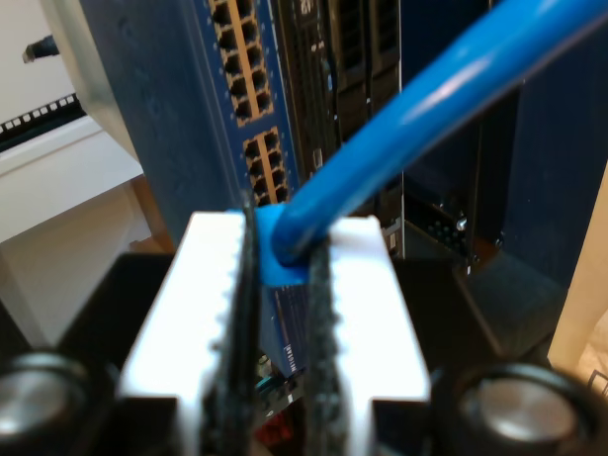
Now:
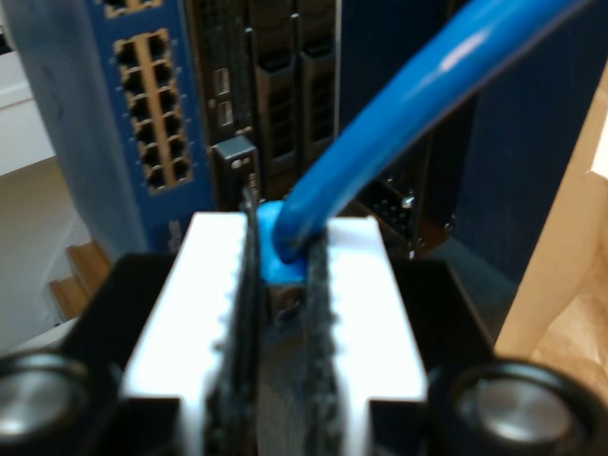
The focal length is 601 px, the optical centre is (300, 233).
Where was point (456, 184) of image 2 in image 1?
[502, 205]
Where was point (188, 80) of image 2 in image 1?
[293, 159]
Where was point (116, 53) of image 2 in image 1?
[244, 149]
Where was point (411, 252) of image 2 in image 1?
[468, 268]
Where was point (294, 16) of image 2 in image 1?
[369, 100]
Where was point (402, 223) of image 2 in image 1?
[457, 241]
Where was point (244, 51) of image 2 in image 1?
[333, 132]
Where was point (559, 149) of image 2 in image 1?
[590, 173]
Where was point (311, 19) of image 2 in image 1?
[382, 100]
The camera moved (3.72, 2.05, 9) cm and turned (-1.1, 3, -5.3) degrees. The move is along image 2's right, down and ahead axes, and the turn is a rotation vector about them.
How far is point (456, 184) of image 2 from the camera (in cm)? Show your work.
Same point in image 1: (502, 205)
Lens distortion: small
With the camera's turn undone = (502, 205) rotated by (1.1, -3, 5.3) degrees = (470, 211)
Parallax in y = 211 - 184 = 27 px
Pixels from centre = 211 - 233 = -22 px
Depth = (focal length · move down - pixels from centre · move ahead) / parallax = (601 · 2.05 - (-22) · 9) / 27 = (1232.05 - (-198)) / 27 = 1430.05 / 27 = 53.0 cm
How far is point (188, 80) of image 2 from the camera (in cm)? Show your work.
Same point in image 1: (293, 159)
Lens distortion: small
With the camera's turn undone = (293, 159) rotated by (1.1, -3, 5.3) degrees = (269, 145)
Parallax in x = 269 - 188 = 81 px
Pixels from centre = 269 - 300 = -31 px
Depth = (focal length · move right - pixels from centre · move ahead) / parallax = (601 · 3.72 - (-31) · 9) / 81 = (2235.72 - (-279)) / 81 = 2514.72 / 81 = 31.0 cm
